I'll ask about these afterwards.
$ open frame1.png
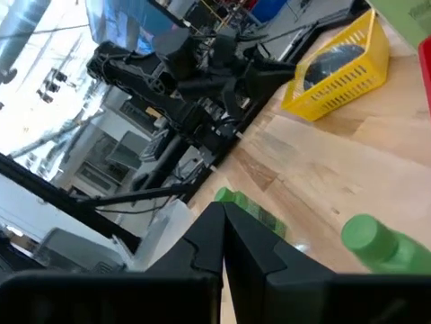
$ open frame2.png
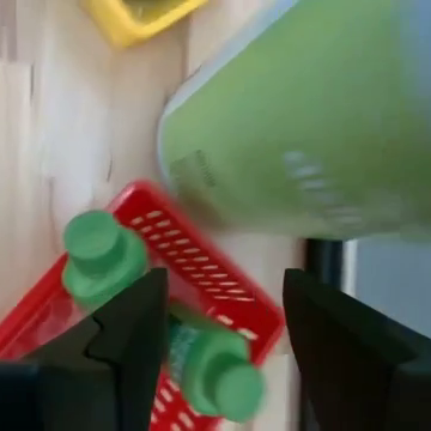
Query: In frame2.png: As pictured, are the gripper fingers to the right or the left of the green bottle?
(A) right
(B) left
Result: A
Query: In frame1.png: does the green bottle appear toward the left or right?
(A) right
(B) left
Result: A
